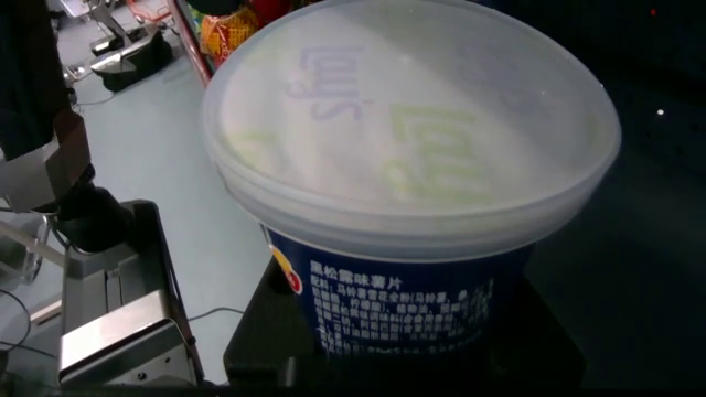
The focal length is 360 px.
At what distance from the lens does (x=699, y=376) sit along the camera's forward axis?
0.208 meters

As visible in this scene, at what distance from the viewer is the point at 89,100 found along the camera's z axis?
105.03 inches

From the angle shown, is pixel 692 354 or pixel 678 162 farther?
pixel 678 162

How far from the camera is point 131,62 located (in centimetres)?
267.4

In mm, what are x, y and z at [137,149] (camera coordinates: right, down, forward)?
(-1275, -299, 2156)

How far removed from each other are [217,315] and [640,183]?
4.491 feet

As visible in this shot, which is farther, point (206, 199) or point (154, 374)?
point (206, 199)

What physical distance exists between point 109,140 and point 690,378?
8.960ft

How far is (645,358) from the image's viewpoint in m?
0.220

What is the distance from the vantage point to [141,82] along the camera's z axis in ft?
8.891

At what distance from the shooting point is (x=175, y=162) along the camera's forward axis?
2.002m

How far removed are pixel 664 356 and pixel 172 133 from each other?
7.868 feet

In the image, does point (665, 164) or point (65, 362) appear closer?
point (665, 164)

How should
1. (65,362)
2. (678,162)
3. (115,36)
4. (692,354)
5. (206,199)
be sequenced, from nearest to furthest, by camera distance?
(692,354)
(678,162)
(65,362)
(206,199)
(115,36)

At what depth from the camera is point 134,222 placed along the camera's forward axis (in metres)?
0.576

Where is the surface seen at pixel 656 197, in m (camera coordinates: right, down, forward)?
(0.238, -0.001, 0.275)

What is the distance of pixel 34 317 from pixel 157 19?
2631 mm

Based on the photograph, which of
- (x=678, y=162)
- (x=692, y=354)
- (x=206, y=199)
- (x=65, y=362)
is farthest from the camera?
(x=206, y=199)

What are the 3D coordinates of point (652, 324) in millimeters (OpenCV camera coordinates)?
(196, 81, 229)

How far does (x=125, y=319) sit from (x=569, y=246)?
523 millimetres

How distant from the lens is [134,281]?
51.5cm

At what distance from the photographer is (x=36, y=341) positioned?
1.478 m

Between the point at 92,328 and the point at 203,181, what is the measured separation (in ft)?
4.813
